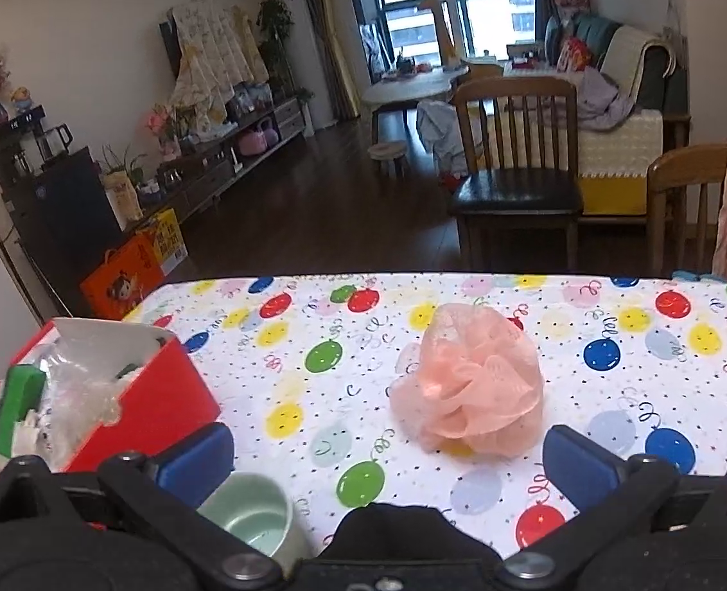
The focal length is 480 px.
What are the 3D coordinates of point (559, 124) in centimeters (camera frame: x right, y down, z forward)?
(68.8, -61.8, 153.2)

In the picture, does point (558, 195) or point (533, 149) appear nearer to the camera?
point (558, 195)

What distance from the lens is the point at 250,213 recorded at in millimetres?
3072

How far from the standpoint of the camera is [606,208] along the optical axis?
5.413ft

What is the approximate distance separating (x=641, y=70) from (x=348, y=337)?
1642 millimetres

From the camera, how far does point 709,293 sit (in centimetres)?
43.5

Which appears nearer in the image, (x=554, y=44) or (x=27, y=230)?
(x=27, y=230)

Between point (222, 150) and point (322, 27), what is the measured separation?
1879 millimetres

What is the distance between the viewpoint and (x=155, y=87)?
2916 millimetres

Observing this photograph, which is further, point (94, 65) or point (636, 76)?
point (94, 65)

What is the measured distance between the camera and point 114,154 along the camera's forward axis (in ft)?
8.669

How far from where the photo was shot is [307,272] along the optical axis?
221.7 centimetres

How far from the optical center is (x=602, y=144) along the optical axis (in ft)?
4.974

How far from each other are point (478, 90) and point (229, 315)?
131.7cm

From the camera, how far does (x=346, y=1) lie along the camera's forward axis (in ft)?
13.718

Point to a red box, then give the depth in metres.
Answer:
(144, 406), 0.390 metres

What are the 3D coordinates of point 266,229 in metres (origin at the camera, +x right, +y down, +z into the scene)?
(-0.578, -0.395, 2.793)

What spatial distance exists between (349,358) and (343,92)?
452.7 cm

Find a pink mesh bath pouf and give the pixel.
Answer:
(469, 390)
